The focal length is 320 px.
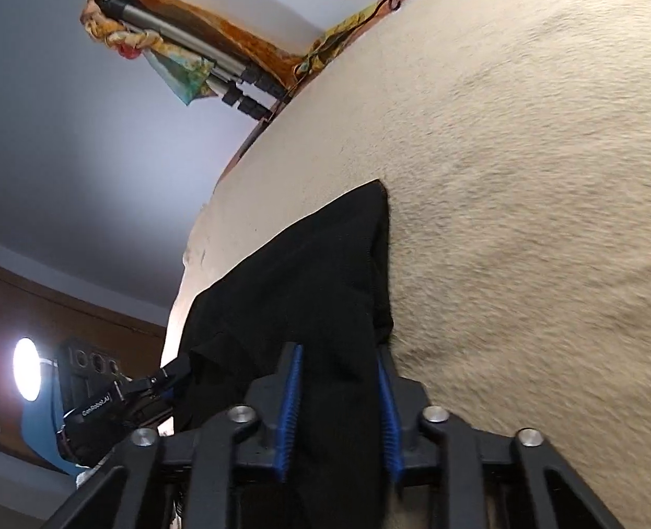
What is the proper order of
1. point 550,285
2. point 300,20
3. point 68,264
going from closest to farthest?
point 550,285, point 300,20, point 68,264

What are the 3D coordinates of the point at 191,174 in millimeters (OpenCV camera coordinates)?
(-277, -188, 607)

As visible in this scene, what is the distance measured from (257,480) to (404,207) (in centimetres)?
10.2

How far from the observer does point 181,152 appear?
550 millimetres

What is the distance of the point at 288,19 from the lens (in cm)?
31.9

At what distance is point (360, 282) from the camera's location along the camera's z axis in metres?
0.117

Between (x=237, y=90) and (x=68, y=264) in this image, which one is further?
(x=68, y=264)

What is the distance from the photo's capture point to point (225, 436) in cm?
6.6

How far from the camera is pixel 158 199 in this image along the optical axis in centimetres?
69.2

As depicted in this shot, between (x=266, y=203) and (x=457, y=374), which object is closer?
(x=457, y=374)

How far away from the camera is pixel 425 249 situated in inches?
4.00

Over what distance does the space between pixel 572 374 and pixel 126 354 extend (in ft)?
5.487

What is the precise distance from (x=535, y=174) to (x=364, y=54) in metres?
0.202

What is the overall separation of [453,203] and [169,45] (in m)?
0.396

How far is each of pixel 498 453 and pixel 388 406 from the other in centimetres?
3.3

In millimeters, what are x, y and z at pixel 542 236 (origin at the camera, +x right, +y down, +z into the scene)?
(55, -8, 69)

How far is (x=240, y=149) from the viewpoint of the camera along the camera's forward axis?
1.695ft

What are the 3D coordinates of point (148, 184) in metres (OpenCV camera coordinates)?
(-0.407, -0.185, 0.643)

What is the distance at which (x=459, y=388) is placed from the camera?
0.242 ft

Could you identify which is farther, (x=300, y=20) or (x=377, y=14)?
(x=300, y=20)

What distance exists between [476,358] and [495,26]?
146 mm

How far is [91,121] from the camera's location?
0.460 metres

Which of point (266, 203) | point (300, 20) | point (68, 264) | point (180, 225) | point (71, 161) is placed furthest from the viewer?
point (68, 264)
